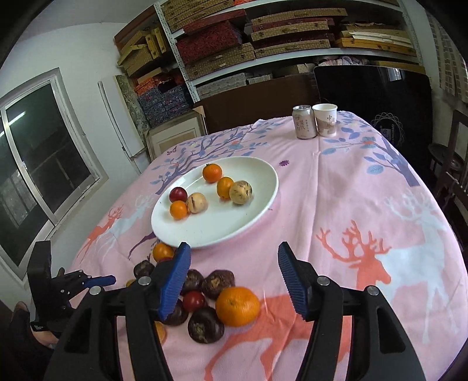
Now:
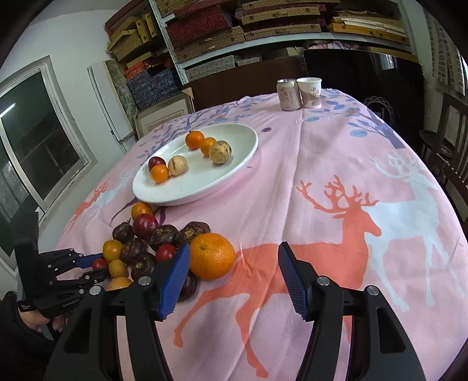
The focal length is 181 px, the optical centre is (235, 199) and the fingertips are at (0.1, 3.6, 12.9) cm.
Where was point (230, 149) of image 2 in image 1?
[251, 191]
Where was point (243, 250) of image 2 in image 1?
[266, 298]
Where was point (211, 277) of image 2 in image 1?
[238, 326]
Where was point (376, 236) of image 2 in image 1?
[385, 284]
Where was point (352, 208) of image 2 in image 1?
[366, 256]
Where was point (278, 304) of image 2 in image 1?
[297, 347]
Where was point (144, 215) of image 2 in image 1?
[166, 257]
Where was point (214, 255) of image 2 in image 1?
[242, 309]
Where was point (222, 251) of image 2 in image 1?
[249, 305]
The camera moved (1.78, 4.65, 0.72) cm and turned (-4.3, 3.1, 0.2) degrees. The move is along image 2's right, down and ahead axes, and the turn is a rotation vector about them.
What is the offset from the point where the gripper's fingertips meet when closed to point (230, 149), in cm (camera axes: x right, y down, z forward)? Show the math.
Same point in image 1: (251, 191)
Lens distortion: small
Without the rotation = (251, 191) rotated by (4.3, -3.1, -0.2) degrees = (241, 177)
Shift in y = 177 - 149 = 28 px
Pixels from centre = 177 - 199 = -22 px
Depth = (focal length * move down - pixels from centre * move ahead) / shift = (181 * 4.65 - (-22) * 0.72) / 28 = (841.65 - (-15.84)) / 28 = 857.49 / 28 = 30.6 cm
Right of the camera: about -0.8 cm
Down from the camera: about -8.7 cm
Offset = (right, down, depth) - fingertips = (-0.8, -8.7, 30.6) - (0.1, 3.6, 12.9) = (-0.9, -12.3, 17.7) cm
Between the fingers? no
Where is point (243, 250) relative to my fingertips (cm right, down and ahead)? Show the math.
Same point in image 1: (266, 298)
Lens distortion: too large to triangulate
Depth: about 18.5 cm
Right of the camera = (x - centre x) * depth / focal length = (243 - 235) * 18.5 / 181 = 0.8 cm
Down from the camera = (y - centre y) * depth / focal length = (250 - 199) * 18.5 / 181 = 5.2 cm
Offset = (right, down, depth) - fingertips = (0.8, 5.2, 18.5) - (0.1, 3.6, 12.9) = (0.7, 1.6, 5.6) cm
Between the fingers? no
